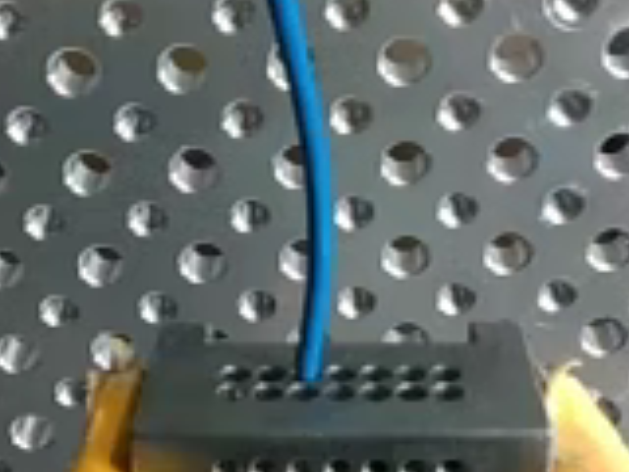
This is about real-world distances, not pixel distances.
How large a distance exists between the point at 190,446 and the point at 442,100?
0.392 feet

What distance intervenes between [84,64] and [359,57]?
2.02 inches

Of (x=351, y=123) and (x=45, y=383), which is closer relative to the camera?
(x=351, y=123)

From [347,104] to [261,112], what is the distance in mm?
16

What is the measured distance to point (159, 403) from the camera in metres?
0.12

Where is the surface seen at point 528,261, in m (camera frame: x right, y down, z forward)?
(0.042, 0.005, 0.233)

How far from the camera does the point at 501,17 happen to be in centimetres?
20.9

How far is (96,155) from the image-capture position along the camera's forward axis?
224 mm

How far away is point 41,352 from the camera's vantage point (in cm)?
24.3

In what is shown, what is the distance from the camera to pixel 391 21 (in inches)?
8.26

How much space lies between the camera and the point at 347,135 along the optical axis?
0.723 ft

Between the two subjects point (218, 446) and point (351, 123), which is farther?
point (351, 123)

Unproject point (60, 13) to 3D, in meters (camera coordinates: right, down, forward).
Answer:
(-0.045, -0.039, 0.210)

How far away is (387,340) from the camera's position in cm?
24.6

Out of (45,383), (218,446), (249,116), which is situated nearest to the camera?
(218,446)

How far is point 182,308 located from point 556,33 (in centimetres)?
9.0

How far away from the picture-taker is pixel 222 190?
0.23 meters

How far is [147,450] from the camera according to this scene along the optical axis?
113 mm

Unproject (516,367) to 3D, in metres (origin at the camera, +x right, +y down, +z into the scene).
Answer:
(0.021, 0.013, 0.120)

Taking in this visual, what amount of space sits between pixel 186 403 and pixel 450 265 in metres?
0.12

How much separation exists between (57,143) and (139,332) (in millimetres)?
44

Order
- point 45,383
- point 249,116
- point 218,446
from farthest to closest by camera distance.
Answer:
1. point 45,383
2. point 249,116
3. point 218,446
